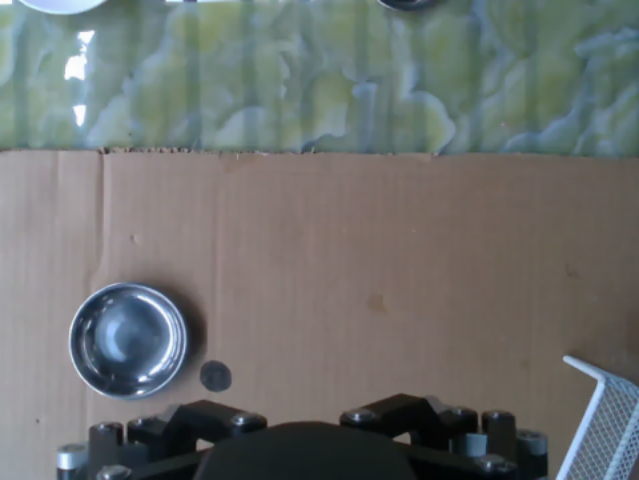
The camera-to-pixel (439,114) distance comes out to 42.5 centimetres.
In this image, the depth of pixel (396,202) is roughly 41.8 centimetres.
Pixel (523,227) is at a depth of 42.1 centimetres.
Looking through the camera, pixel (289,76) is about 42.2 centimetres away.
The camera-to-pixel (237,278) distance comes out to 41.4 centimetres.
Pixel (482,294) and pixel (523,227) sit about 5.5 centimetres from each other.
